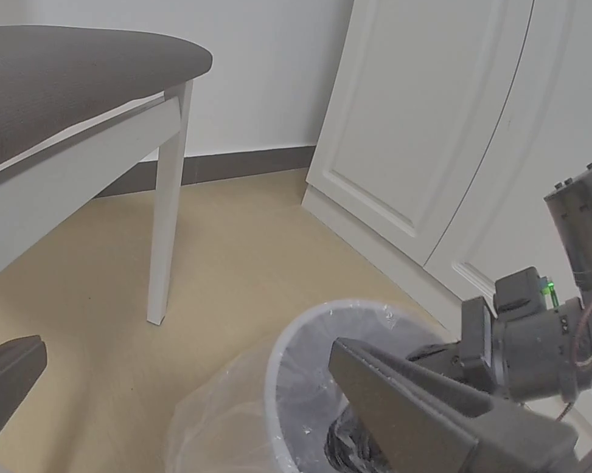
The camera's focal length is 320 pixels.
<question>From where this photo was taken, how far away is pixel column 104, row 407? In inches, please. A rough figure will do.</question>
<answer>14 in</answer>
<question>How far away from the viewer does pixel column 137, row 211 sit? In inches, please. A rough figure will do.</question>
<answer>28 in</answer>
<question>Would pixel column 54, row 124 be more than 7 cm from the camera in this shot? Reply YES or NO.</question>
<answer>YES</answer>
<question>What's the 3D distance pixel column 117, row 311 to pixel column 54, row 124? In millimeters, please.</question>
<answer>485 mm</answer>
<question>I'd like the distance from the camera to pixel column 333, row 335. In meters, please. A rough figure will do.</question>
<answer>0.34 m</answer>
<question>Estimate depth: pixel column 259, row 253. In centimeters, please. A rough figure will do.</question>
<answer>75 cm</answer>
